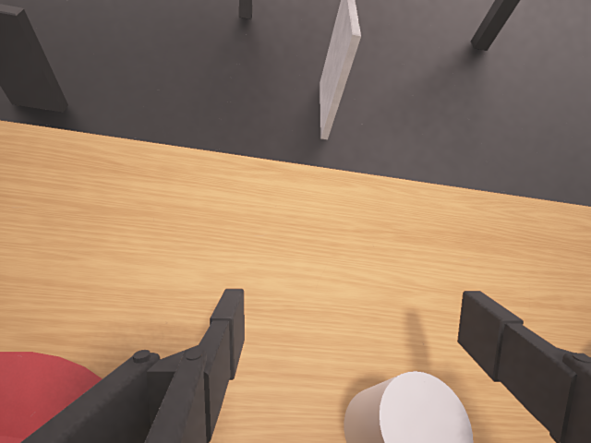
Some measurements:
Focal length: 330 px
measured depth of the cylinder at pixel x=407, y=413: 13.1 centimeters
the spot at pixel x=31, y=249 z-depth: 19.1 centimeters
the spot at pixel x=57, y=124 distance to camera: 135.7 centimeters
